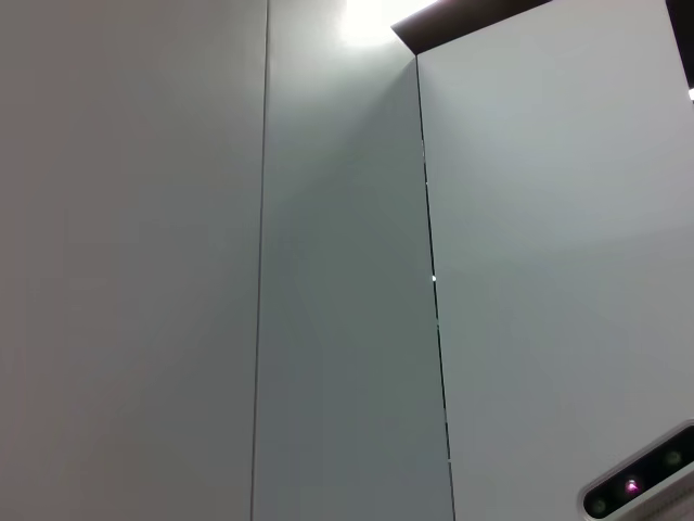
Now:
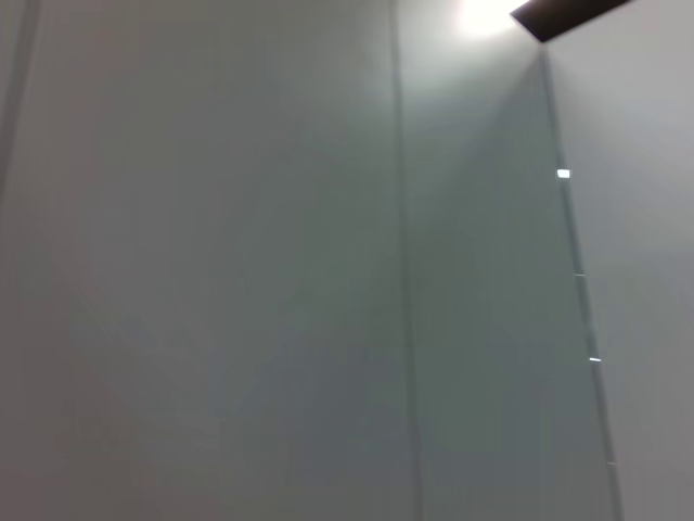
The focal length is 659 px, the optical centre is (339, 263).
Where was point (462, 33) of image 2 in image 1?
[338, 32]
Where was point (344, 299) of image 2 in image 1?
[193, 290]
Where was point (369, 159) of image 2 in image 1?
[232, 148]
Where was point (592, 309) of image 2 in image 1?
[443, 313]
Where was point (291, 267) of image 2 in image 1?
[136, 254]
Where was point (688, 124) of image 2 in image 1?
[539, 144]
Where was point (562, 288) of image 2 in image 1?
[417, 291]
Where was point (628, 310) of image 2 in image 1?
[474, 316]
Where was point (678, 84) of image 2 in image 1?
[533, 106]
